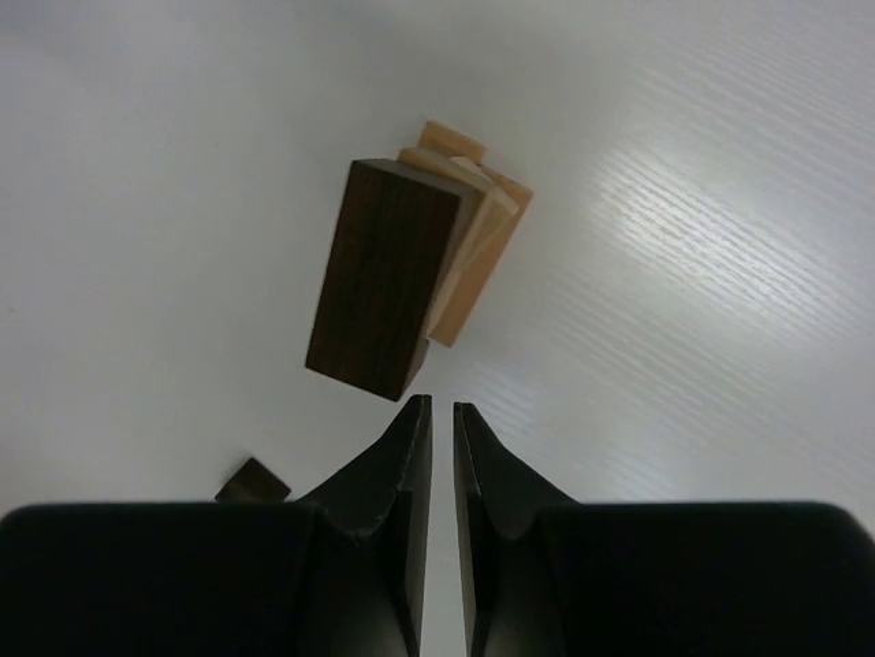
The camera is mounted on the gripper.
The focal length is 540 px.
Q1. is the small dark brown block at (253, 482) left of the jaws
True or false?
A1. True

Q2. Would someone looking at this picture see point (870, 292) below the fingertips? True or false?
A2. False

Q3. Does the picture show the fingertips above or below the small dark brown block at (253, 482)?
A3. Above

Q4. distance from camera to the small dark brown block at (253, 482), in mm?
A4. Approx. 294 mm

